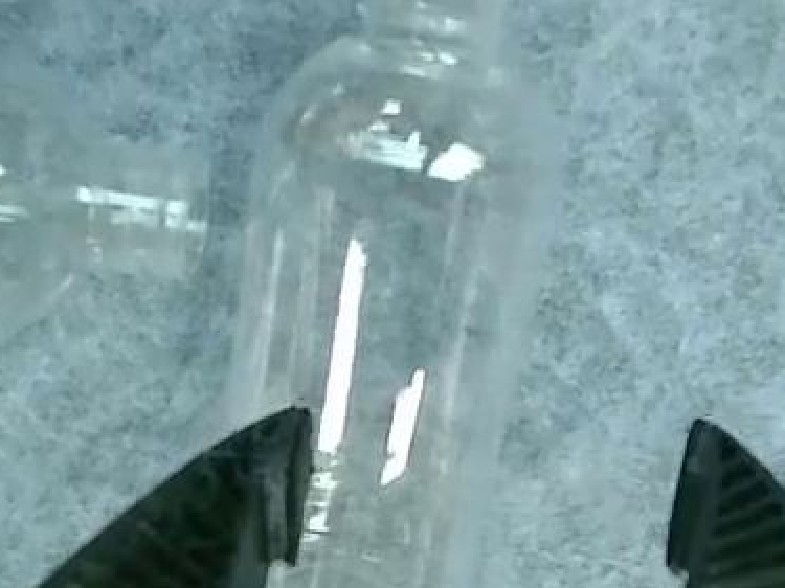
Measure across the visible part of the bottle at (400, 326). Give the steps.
Physical span ≈ 4.8 cm
Edge pixels: (242, 300), (525, 347)
Span in pixels = √((525 - 242)² + (347 - 300)²) = 287 px
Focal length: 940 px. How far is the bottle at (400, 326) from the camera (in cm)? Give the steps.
Depth = focal length × physical span / span in pixels = 940 × 4.8 / 287 = 15.7 cm
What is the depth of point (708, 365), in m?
0.161
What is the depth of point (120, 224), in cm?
15.2
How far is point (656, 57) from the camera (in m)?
0.145
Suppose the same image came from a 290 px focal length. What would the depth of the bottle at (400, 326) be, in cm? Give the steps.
Depth = focal length × physical span / span in pixels = 290 × 4.8 / 287 = 4.9 cm
